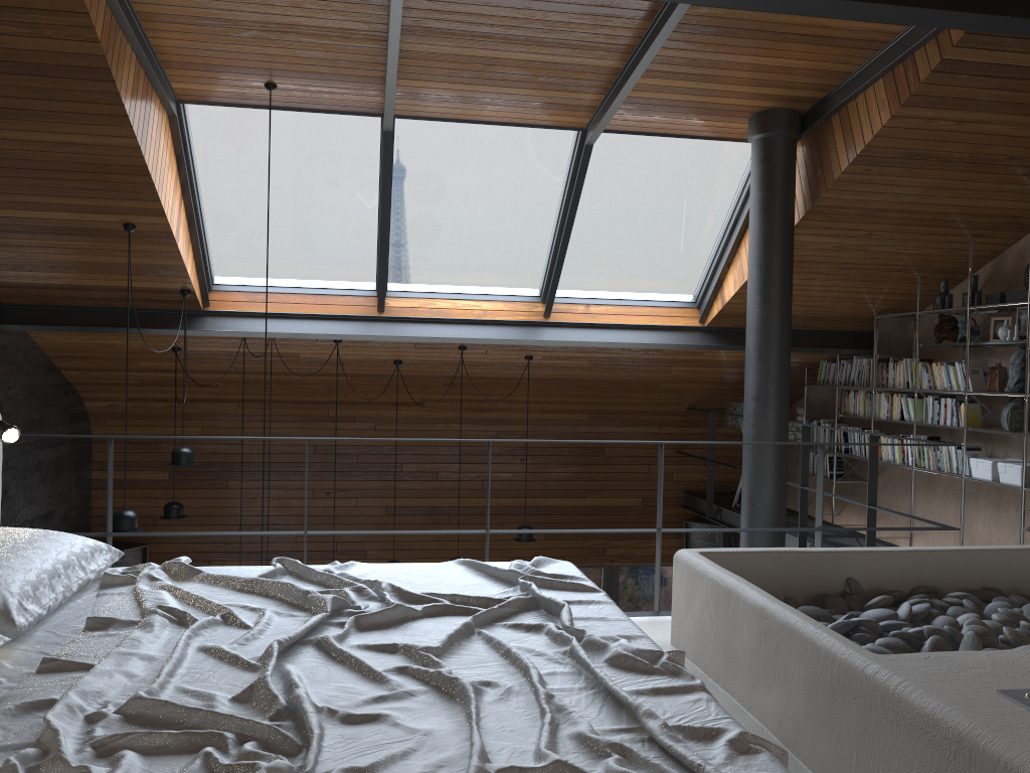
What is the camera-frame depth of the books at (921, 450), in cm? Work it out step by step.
Edges: (920, 435), (920, 467)
Physical size across the view ≈ 24.4 cm
Size in the image = 467 - 435 = 32 px
Focal length ≈ 890 px
Distance = focal length * physical size / size in the image = 890 * 24.4 / 32 = 678.6 cm
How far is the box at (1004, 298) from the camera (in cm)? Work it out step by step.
Edges: (985, 299), (1027, 295)
Physical size across the view ≈ 28.4 cm
Size in the image = sqrt((1027 - 985)^2 + (299 - 295)^2) = 42 px
Distance = focal length * physical size / size in the image = 890 * 28.4 / 42 = 601.8 cm
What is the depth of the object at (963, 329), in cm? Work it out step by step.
Edges: (963, 312), (963, 342)
Physical size across the view ≈ 20.3 cm
Size in the image = 342 - 312 = 30 px
Distance = focal length * physical size / size in the image = 890 * 20.3 / 30 = 602.2 cm
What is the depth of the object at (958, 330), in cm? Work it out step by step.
Edges: (934, 329), (979, 327)
Physical size across the view ≈ 32.3 cm
Size in the image = sqrt((979 - 934)^2 + (329 - 327)^2) = 45 px
Distance = focal length * physical size / size in the image = 890 * 32.3 / 45 = 638.8 cm
